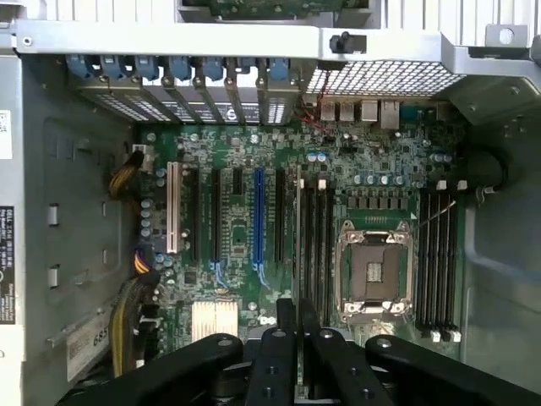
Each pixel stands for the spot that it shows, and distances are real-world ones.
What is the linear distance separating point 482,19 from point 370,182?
0.221 meters

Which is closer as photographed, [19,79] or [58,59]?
[19,79]

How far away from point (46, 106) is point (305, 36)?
0.509 feet

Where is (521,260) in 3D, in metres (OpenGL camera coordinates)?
(0.201, -0.042, -0.262)

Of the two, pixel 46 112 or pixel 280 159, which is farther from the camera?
pixel 280 159

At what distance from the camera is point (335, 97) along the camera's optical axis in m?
0.294

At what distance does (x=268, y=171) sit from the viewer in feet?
1.076

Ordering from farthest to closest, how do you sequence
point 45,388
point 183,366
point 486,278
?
point 486,278
point 45,388
point 183,366

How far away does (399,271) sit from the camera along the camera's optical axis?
33.2 centimetres

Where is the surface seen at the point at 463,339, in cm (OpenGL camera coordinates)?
(19.5, -13.4, -33.1)

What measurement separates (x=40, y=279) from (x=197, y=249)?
143mm

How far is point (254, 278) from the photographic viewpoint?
331mm

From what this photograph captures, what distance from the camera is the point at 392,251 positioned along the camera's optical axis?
331mm

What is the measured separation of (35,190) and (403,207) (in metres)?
0.298

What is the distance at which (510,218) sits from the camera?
27.7 cm

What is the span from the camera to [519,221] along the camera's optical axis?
0.266 metres

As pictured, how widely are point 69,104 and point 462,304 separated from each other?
384 mm

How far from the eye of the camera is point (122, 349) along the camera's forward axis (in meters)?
0.249

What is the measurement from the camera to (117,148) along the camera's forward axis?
0.291 meters

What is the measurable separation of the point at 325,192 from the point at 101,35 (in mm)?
221

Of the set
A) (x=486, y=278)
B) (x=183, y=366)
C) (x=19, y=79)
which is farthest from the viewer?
(x=486, y=278)

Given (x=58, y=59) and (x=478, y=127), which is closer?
(x=58, y=59)

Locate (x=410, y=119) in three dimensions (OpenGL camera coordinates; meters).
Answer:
(0.138, 0.086, -0.326)
